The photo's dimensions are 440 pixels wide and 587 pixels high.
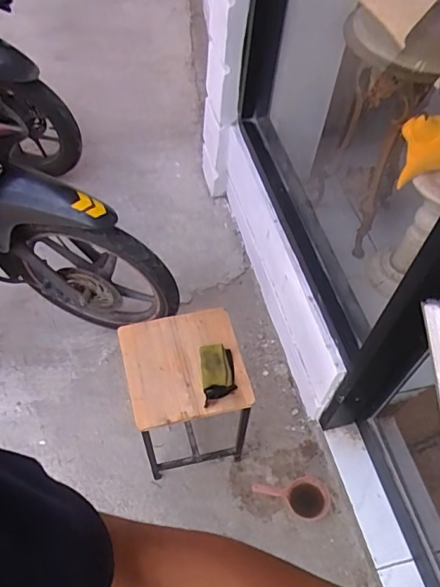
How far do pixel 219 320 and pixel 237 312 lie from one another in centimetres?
58.8

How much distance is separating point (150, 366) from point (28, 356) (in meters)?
0.676

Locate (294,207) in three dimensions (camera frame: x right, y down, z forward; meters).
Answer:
(0.240, -0.265, 1.635)

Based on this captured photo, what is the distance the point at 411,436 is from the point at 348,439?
19.7 cm

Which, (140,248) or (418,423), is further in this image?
(418,423)

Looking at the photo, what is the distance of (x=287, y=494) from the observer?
1.373 meters

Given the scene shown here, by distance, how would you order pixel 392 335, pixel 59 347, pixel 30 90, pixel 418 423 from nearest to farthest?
pixel 392 335
pixel 418 423
pixel 59 347
pixel 30 90

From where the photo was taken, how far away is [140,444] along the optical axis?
1.465 metres

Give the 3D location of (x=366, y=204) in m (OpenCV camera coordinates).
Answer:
(0.571, -0.331, 1.984)

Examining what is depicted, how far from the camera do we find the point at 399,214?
6.243 ft

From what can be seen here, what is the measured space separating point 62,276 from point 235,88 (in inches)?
37.21

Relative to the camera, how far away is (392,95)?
1689 millimetres

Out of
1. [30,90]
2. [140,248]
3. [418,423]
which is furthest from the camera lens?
[30,90]

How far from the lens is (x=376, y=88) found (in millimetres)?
1736

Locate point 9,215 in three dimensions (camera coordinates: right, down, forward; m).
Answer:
(-0.532, -0.188, 1.279)

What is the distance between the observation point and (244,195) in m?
2.066

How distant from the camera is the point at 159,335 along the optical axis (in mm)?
1241

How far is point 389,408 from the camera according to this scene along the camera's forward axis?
1.565 meters

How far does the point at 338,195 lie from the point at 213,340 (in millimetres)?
1080

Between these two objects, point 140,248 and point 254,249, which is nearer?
point 140,248

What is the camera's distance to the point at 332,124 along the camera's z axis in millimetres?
2104

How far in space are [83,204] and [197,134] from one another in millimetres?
1298
